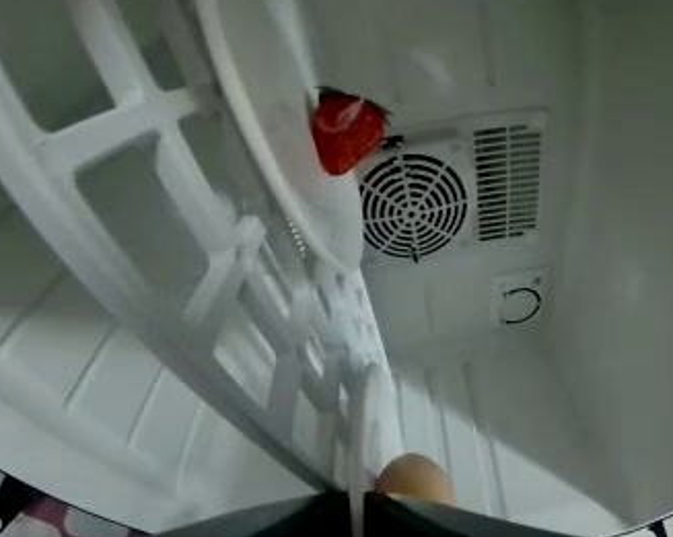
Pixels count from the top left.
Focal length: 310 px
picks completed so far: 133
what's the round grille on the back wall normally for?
letting air flow through
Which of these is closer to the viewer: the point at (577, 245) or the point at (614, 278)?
The point at (614, 278), by the look of it.
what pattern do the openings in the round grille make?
concentric rings crossed by spokes
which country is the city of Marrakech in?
Morocco
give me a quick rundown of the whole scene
The view is inside a white compartment with ridged walls and a round grille beside a slotted one. A white rack with open gaps fills the left side, with a red strawberry resting on a white dish-like surface. A rounded brownish-orange object sits at the bottom near the gripper.
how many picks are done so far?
133 picks are done so far.
